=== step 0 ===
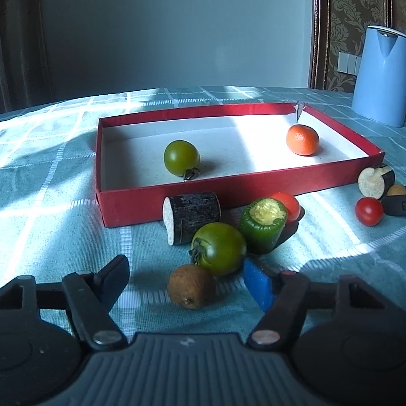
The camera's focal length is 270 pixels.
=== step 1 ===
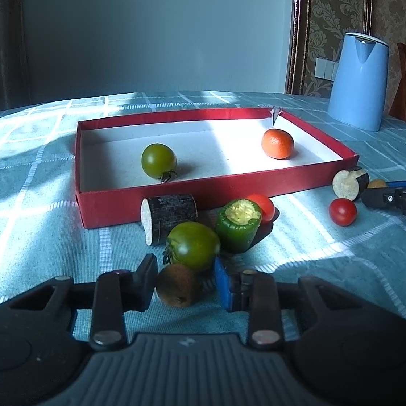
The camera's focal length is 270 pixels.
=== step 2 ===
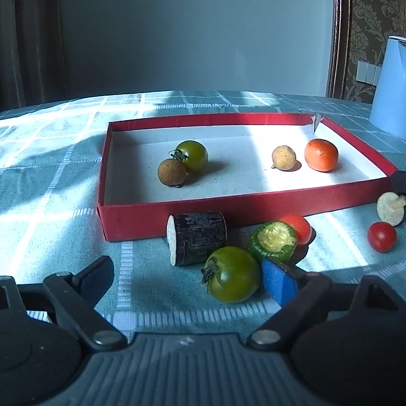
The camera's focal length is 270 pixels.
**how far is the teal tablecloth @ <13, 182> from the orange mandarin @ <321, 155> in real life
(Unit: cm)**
36 cm.

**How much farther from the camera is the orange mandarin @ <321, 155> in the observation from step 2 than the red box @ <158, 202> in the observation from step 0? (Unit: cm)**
8 cm.

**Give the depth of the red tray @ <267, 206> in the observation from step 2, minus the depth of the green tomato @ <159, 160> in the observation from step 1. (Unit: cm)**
-5 cm.

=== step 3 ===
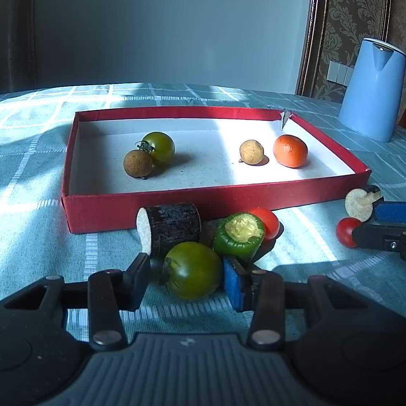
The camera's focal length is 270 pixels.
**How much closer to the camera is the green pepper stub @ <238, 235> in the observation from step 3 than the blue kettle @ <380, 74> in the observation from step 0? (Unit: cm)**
28 cm.

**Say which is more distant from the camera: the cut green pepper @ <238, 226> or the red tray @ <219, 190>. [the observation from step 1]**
The red tray.

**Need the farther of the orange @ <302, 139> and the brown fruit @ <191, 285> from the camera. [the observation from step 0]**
The orange.

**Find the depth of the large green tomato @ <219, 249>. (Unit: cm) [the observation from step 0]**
15 cm.

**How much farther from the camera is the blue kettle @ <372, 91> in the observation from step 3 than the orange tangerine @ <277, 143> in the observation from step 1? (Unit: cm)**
15 cm.

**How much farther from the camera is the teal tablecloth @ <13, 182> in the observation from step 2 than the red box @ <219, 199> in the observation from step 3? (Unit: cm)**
7 cm.

